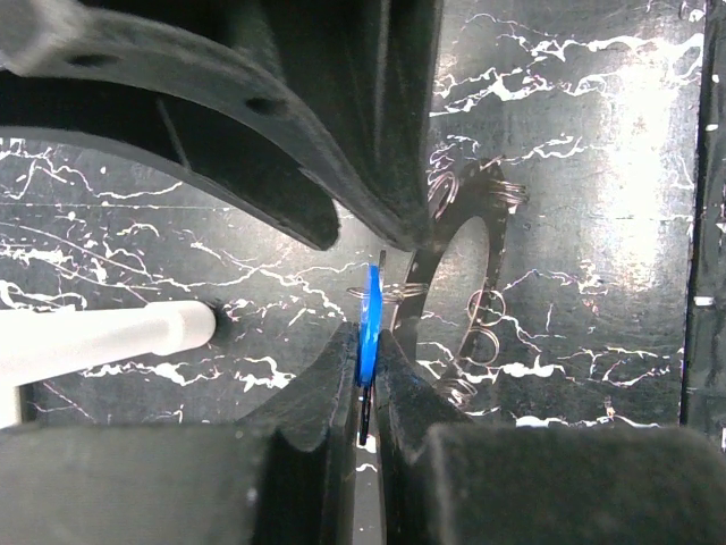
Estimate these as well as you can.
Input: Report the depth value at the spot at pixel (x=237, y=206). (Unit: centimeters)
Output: 15.7 cm.
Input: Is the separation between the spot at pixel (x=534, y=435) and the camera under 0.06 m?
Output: yes
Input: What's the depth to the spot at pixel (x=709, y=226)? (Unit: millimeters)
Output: It's roughly 266 mm from the lens.
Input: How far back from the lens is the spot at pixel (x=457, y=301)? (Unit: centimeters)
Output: About 30.8 cm.
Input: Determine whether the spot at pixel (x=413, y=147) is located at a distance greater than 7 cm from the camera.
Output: yes
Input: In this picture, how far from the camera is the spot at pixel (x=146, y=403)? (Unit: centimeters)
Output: It's roughly 38.4 cm from the lens.
